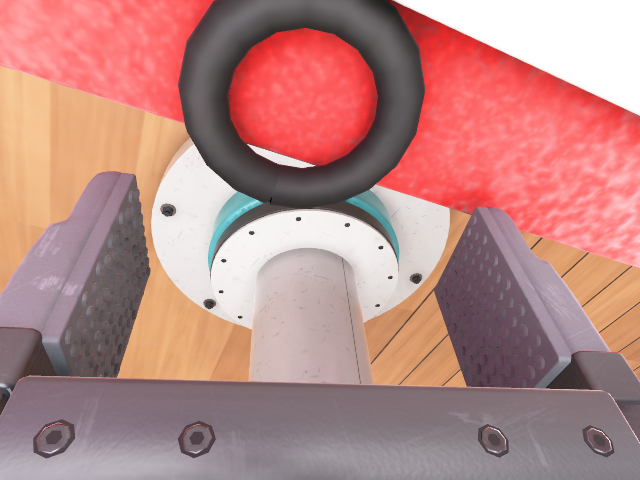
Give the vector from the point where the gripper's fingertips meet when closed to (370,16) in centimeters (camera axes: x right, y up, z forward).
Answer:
(1.5, 4.7, -4.0)

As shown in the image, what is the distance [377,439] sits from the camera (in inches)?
2.43

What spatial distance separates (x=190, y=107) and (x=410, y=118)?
54 mm

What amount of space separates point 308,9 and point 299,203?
50mm

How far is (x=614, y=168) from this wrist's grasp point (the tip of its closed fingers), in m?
0.100

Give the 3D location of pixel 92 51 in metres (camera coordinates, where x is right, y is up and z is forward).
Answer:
(-0.055, 0.045, 0.103)

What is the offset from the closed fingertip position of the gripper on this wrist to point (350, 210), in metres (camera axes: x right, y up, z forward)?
(0.050, 0.044, 0.514)

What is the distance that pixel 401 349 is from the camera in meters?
1.123

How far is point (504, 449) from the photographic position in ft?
0.208

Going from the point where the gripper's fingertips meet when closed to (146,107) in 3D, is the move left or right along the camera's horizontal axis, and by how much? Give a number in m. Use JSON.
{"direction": "left", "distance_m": 0.042}

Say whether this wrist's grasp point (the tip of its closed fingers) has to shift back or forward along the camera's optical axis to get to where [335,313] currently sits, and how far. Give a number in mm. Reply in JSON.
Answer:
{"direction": "forward", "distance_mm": 452}

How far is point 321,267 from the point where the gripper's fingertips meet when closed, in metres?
0.512

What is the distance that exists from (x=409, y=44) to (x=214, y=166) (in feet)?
0.185

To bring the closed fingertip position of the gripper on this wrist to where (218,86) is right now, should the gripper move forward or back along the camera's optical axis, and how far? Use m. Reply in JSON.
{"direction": "back", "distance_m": 0.031}

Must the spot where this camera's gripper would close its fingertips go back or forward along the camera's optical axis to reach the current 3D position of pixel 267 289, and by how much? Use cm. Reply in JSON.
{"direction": "forward", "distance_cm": 50.4}

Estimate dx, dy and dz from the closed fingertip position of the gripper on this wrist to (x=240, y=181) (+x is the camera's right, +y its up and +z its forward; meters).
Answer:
(-0.018, 0.016, -0.015)

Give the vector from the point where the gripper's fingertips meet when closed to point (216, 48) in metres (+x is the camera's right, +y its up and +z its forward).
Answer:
(-0.018, 0.042, -0.038)

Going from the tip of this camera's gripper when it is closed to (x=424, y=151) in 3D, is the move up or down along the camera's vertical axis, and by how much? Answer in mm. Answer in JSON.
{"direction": "up", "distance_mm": 26}

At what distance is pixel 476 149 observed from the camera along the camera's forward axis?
0.128 metres

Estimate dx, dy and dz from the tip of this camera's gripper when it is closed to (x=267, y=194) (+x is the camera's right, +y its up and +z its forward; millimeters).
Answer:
(-11, 13, -11)
